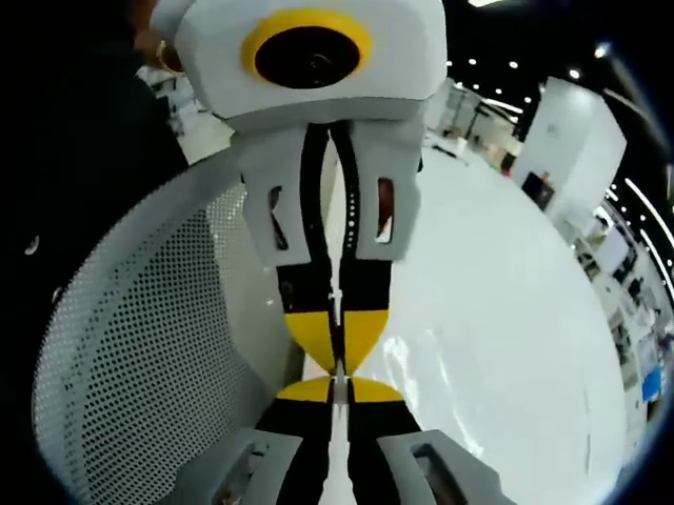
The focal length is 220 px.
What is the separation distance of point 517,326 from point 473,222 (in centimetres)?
27.7

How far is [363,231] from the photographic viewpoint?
0.089 meters

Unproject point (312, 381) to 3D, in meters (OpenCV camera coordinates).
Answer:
(-0.012, 0.054, 0.097)

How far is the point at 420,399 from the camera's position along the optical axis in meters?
0.184

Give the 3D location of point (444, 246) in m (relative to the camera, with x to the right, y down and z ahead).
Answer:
(0.187, -0.038, 0.357)

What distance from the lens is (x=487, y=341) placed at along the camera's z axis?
0.241m

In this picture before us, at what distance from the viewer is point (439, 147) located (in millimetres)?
911

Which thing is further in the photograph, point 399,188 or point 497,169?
point 497,169

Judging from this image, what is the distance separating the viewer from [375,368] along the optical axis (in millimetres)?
201

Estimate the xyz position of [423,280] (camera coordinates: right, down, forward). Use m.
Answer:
(0.119, 0.016, 0.292)

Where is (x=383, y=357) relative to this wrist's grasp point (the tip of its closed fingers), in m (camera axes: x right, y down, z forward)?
(0.035, 0.035, 0.083)

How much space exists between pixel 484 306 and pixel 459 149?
127.3 cm

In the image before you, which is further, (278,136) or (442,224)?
(442,224)

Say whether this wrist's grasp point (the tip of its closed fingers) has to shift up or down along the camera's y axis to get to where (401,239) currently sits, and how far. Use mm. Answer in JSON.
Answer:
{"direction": "up", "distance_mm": 67}

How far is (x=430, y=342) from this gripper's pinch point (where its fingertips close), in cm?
14.2

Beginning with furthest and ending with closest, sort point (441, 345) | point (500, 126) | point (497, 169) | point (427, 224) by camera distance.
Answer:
point (500, 126) → point (497, 169) → point (427, 224) → point (441, 345)

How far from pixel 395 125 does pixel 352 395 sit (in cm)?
11.3

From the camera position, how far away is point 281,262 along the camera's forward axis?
0.096 metres

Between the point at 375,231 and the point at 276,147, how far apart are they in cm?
5.4

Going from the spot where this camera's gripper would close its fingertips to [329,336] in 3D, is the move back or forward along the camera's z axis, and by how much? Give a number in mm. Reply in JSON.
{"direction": "back", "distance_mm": 24}

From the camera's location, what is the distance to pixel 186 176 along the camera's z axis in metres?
0.133

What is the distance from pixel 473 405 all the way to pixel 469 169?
99.1cm

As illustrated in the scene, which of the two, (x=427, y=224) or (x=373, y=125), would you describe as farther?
(x=427, y=224)

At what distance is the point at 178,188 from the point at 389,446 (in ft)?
0.634

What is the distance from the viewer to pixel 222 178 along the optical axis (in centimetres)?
17.1

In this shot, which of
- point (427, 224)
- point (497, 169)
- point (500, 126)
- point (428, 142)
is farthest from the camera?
point (500, 126)

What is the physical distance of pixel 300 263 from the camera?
0.096 m
